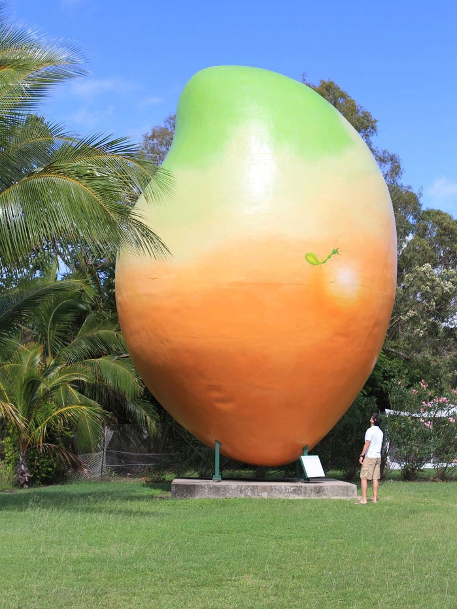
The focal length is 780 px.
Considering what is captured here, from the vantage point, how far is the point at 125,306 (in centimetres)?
1215

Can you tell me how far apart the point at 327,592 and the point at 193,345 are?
593 cm

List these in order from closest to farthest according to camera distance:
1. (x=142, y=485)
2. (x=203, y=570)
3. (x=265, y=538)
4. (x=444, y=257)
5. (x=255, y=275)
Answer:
1. (x=203, y=570)
2. (x=265, y=538)
3. (x=255, y=275)
4. (x=142, y=485)
5. (x=444, y=257)

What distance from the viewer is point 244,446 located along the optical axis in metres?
11.9

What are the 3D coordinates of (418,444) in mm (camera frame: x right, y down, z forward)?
(3870, 2839, 15914)

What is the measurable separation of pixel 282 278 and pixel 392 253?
224cm

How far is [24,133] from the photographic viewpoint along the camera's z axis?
10008mm

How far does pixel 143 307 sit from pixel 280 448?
3002mm

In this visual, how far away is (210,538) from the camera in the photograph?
7.93 metres

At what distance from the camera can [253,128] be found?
11.6 meters

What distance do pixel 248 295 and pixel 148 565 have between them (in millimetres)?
5117

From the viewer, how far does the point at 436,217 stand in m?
30.6

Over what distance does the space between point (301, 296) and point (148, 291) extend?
2.28 m

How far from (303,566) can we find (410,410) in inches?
395

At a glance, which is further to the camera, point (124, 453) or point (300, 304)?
point (124, 453)

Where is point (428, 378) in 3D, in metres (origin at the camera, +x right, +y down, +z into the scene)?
(6.91, 2.54, 27.03)

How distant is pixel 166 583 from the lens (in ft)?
19.3

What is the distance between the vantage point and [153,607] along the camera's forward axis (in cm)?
521

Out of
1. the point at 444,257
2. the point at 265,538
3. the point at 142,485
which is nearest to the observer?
the point at 265,538

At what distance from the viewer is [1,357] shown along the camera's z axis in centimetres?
1455

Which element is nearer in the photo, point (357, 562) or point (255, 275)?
point (357, 562)

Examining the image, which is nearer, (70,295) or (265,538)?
(265,538)

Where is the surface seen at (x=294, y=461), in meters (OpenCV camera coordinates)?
(1.14, 2.72, 13.52)
